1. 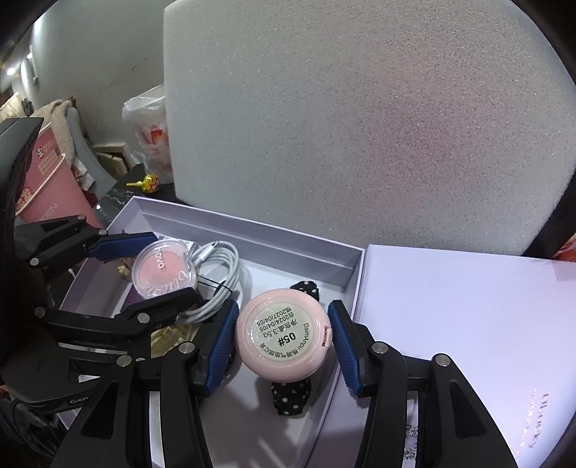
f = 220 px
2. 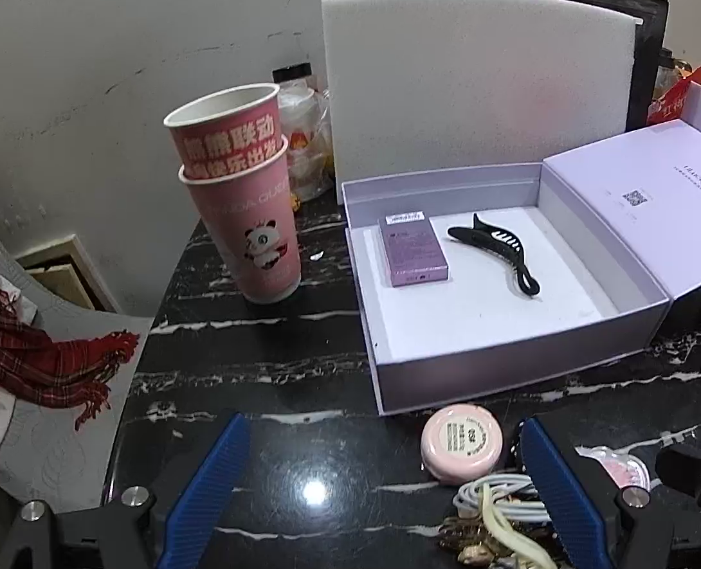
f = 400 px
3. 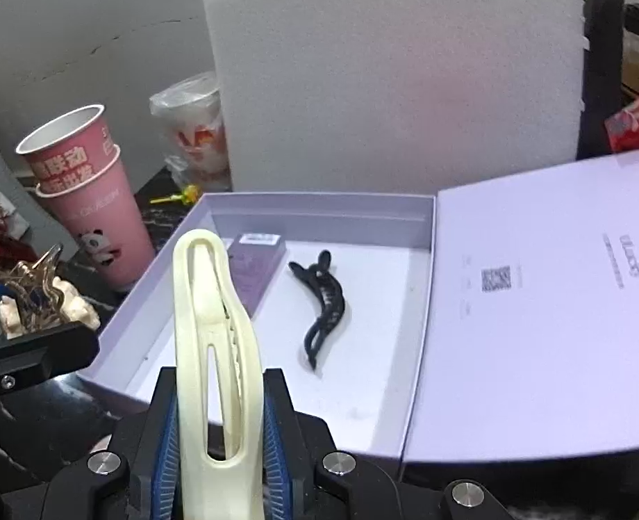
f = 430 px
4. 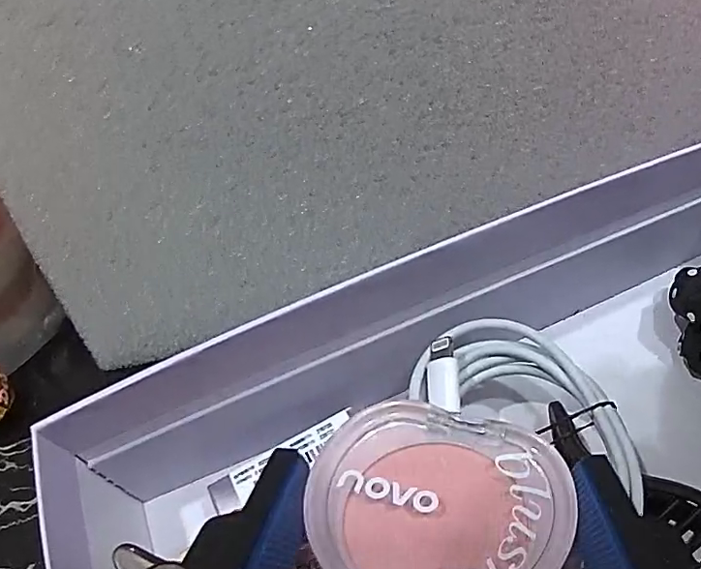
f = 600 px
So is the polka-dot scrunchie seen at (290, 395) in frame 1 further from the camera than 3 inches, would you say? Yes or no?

Yes

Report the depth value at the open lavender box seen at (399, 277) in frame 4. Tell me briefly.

Around 5.5 inches.

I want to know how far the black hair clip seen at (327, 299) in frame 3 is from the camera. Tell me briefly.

Somewhere near 12.9 inches.

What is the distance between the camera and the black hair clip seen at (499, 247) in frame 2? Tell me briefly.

Roughly 13.4 inches from the viewpoint.

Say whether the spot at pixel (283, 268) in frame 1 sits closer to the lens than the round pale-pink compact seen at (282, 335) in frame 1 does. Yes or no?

No

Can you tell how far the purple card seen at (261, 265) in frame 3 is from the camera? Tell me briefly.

Looks like 14.4 inches.

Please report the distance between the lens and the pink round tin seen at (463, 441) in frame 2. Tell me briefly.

That's 8.2 inches.

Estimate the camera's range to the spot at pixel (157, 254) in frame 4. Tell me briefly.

I'd say 7.0 inches.

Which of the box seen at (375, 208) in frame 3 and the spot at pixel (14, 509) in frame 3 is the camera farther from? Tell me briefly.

The box seen at (375, 208) in frame 3 is farther.

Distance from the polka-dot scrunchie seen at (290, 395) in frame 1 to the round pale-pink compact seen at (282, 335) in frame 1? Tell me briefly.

About 2.3 inches, straight-line.

